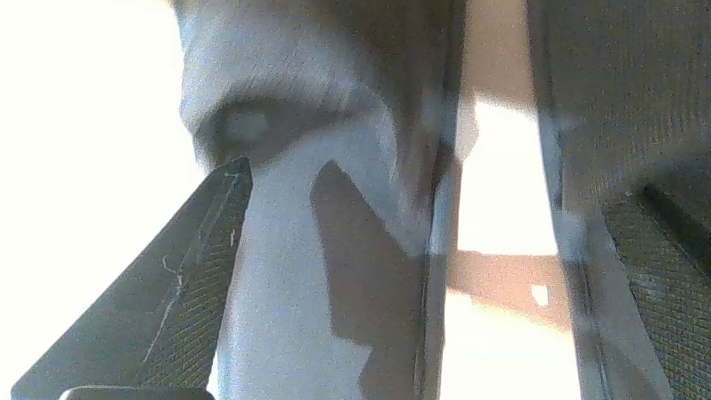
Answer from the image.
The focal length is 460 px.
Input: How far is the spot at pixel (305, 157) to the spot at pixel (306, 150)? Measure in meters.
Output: 0.002 m
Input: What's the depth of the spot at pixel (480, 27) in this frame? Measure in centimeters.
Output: 14.5 cm
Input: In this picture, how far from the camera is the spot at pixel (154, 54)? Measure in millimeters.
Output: 178 mm
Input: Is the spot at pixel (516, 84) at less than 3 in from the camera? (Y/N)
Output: N
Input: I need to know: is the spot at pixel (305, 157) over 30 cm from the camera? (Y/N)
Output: N
